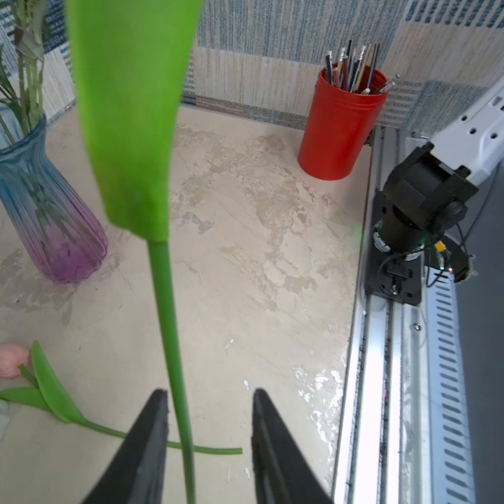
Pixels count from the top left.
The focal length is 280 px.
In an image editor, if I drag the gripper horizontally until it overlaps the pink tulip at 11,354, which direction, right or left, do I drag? left
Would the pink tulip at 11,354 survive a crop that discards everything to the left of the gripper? no
